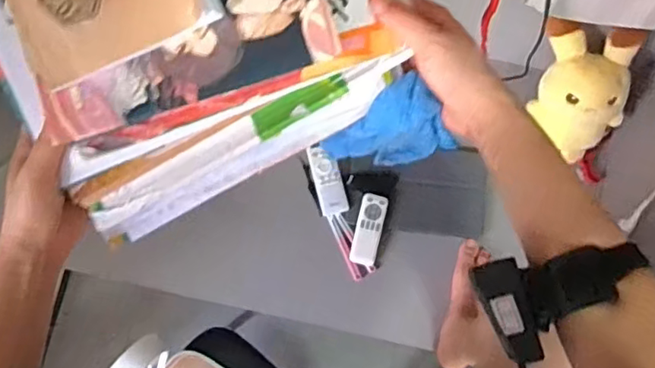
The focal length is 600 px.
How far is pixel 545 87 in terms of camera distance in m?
1.058

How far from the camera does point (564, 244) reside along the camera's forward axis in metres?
0.392

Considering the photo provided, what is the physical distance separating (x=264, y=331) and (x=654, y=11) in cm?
162.6

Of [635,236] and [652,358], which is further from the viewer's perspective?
[635,236]

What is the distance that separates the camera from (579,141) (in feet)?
3.535

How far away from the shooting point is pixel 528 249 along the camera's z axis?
0.407 metres

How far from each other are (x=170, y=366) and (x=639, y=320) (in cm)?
122.2

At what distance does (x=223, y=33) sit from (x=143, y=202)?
14.8cm

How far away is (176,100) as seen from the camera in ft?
1.376

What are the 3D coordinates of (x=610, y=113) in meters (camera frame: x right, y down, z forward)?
(0.497, -0.124, 1.056)

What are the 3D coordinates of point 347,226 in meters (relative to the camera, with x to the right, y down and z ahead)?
(0.037, 0.077, 1.102)

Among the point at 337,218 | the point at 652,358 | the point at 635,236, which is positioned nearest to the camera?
the point at 652,358

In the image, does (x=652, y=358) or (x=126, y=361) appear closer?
(x=652, y=358)

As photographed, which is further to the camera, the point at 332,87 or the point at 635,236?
the point at 635,236

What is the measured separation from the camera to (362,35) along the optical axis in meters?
0.422

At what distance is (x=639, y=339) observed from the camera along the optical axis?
35.3 cm

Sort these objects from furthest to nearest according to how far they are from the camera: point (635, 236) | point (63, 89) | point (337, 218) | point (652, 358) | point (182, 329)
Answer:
point (182, 329)
point (337, 218)
point (635, 236)
point (63, 89)
point (652, 358)

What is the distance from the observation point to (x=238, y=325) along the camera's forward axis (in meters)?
1.873

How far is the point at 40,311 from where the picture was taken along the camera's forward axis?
476 mm

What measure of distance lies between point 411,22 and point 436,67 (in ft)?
0.117

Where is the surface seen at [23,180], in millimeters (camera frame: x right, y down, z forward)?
(-230, -3, 453)

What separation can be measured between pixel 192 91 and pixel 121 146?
3.01 inches

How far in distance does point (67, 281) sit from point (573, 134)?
141.8cm
